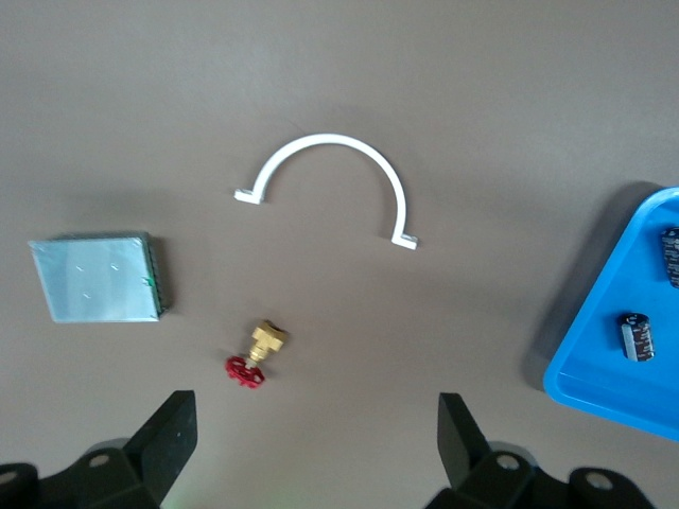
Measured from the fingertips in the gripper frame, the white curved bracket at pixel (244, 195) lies 9.3 centimetres to the left, 10.5 centimetres up and 27.6 centimetres forward.
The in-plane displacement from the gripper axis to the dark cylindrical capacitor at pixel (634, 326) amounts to 32.5 centimetres to the right and 3.4 centimetres down.
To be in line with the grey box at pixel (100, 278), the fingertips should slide 26.1 centimetres to the left.
